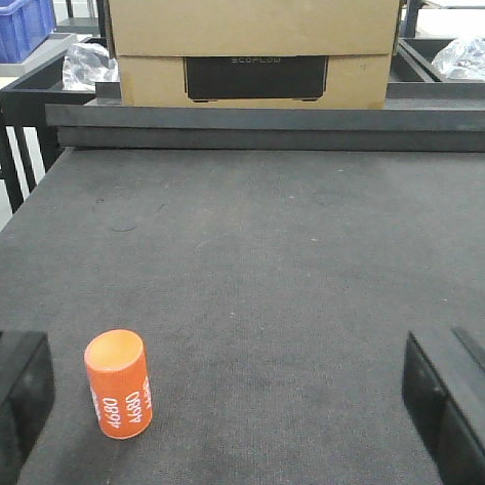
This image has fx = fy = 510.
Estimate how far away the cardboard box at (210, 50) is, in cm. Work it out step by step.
Real span ≈ 45.9 cm
Edge pixels: (113, 50), (392, 50)
Span in pixels = 392 - 113 = 279 px
Depth = focal length · real span / span in pixels = 510 · 45.9 / 279 = 83.9 cm
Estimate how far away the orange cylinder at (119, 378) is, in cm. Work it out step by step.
Real span ≈ 8.7 cm
Edge pixels: (110, 331), (131, 436)
Span in pixels = √((131 - 110)² + (436 - 331)²) = 107 px
Depth = focal length · real span / span in pixels = 510 · 8.7 / 107 = 41.5 cm
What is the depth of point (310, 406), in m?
0.444
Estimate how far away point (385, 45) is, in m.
0.837
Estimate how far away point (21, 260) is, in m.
0.641
